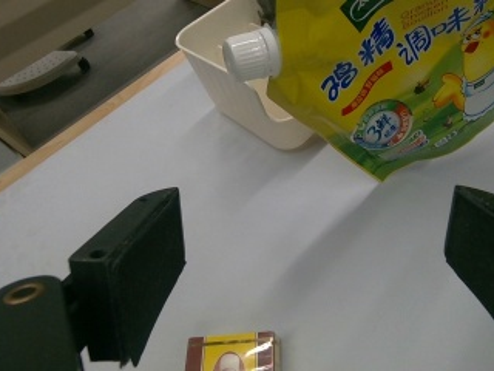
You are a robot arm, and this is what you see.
the box near (232, 353) camera range (cm) = 21.2
nearer item, the pouch near (417, 70) vs the white cap near (252, 53) = white cap
width (the white cap near (252, 53)) (cm) = 2.4
